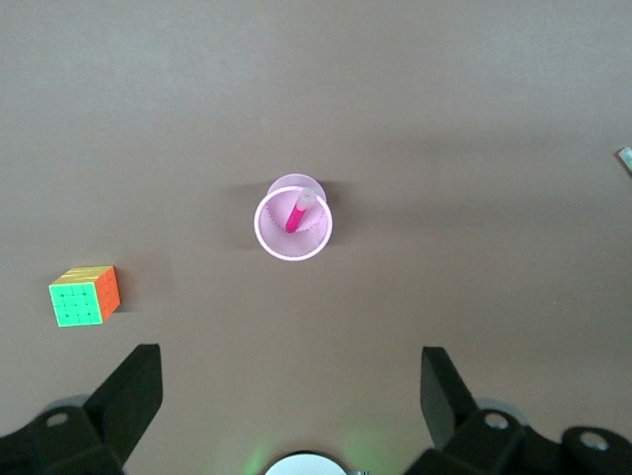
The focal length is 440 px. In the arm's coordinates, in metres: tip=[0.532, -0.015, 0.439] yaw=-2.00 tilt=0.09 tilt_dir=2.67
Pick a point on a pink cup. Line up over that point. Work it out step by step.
Pink cup: at (307, 241)
Spot straight below the gripper: (311, 207)
Offset right in the picture ≈ -0.007 m
Offset up in the picture ≈ -0.054 m
Picture right, in the arm's axes = (cos(yaw), sin(yaw)) = (cos(-2.00), sin(-2.00)) = (-0.416, -0.909)
Picture up, in the arm's axes = (-sin(yaw), cos(yaw)) = (0.909, -0.416)
Move = offset right · picture right + offset up · picture up = -0.007 · (-0.416, -0.909) + (-0.054) · (0.909, -0.416) = (-0.046, 0.029) m
Goal = tip + move = (0.532, -0.015) + (-0.046, 0.029) = (0.486, 0.014) m
Length of the move = √((-0.046)² + 0.029²) = 0.054 m
Lined up before the move (within 0.02 m)? 0.054 ≥ 0.02, so no
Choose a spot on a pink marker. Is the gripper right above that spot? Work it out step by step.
Pink marker: at (307, 195)
Spot straight below the gripper: (311, 207)
Offset right in the picture ≈ -0.004 m
Offset up in the picture ≈ 0.015 m
Picture right, in the arm's axes = (cos(yaw), sin(yaw)) = (cos(-2.00), sin(-2.00)) = (-0.416, -0.909)
Picture up, in the arm's axes = (-sin(yaw), cos(yaw)) = (0.909, -0.416)
Move = offset right · picture right + offset up · picture up = -0.004 · (-0.416, -0.909) + 0.015 · (0.909, -0.416) = (0.015, -0.003) m
Goal = tip + move = (0.532, -0.015) + (0.015, -0.003) = (0.547, -0.018) m
Length of the move = √(0.015² + (-0.003)²) = 0.015 m
Lined up (within 0.02 m)? 0.015 < 0.02, so yes
